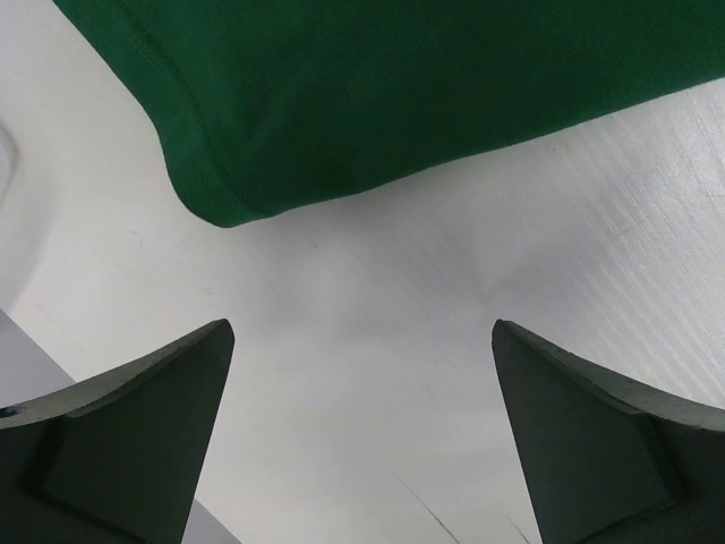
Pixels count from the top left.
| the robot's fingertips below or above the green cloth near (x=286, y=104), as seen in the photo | Below |
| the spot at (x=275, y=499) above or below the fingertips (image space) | Below |
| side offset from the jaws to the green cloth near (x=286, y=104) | Left: 23 millimetres |
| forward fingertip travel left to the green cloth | 55 millimetres |
